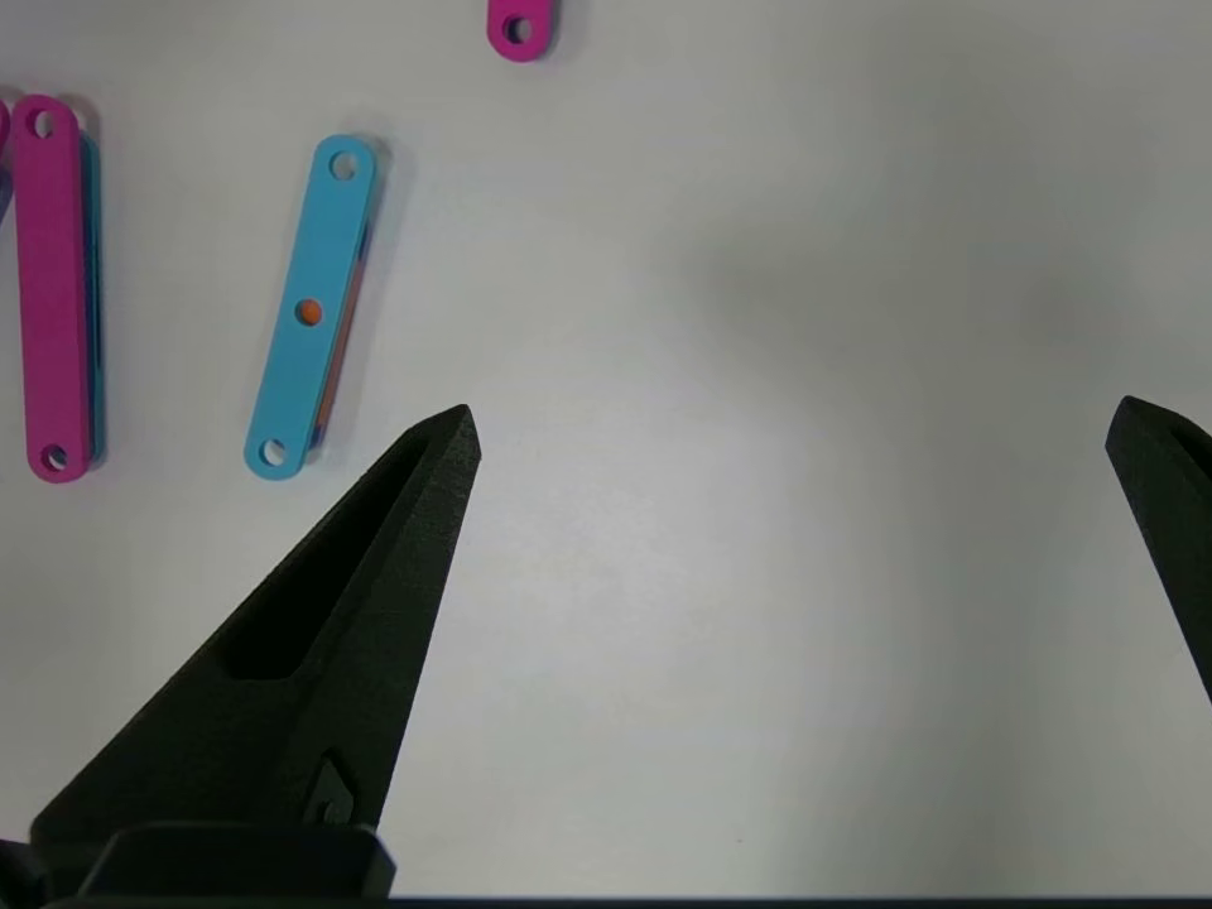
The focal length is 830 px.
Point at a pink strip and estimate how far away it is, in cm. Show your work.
Pixel: (48, 187)
Edges: (44, 96), (61, 482)
Span in the image = √((61 − 44)² + (482 − 96)²) = 386 px
True span ≈ 12.9 cm
Distance = focal length × true span ÷ span in the image = 830 × 12.9 ÷ 386 = 27.7 cm
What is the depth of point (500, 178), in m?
0.28
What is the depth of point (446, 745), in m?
0.31
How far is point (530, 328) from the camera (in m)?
0.29
